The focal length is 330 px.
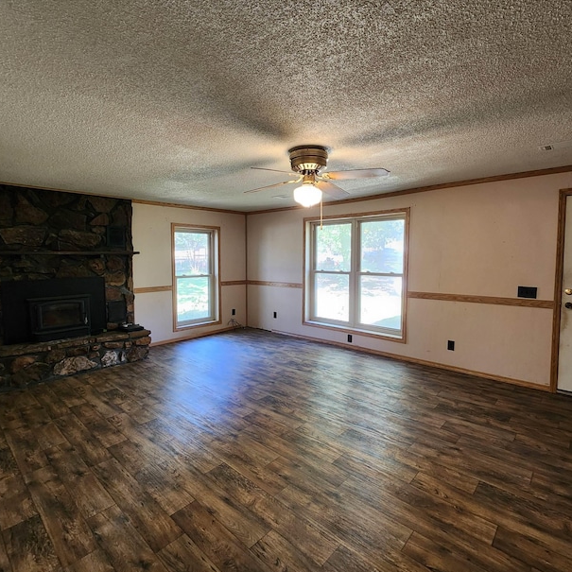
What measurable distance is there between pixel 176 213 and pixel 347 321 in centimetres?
343

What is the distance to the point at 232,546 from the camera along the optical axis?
169 centimetres

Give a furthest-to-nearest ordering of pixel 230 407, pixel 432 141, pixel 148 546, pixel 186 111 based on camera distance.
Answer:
pixel 230 407, pixel 432 141, pixel 186 111, pixel 148 546

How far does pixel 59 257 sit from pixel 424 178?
478 cm

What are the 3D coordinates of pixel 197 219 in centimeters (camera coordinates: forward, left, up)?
(591, 161, 120)

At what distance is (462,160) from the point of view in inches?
122

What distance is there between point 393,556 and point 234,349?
386 centimetres

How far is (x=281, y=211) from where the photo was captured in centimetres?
608

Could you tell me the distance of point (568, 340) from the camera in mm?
3425

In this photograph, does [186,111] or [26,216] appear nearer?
[186,111]

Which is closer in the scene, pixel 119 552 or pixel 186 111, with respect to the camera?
pixel 119 552

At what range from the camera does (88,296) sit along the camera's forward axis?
15.0 feet

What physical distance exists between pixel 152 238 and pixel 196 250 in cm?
91

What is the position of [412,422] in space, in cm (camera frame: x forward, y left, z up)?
(293, -114, -122)

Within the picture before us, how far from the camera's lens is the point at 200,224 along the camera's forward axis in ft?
19.6

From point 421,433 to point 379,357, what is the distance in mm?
2015

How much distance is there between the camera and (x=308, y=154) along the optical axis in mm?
2610

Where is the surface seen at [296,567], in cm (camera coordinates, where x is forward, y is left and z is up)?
(158, -5, -136)

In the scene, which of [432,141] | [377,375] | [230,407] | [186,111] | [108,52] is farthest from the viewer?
[377,375]

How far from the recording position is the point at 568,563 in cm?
158

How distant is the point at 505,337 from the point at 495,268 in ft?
2.67

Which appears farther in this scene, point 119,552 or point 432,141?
point 432,141

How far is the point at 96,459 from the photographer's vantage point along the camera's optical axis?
2412mm
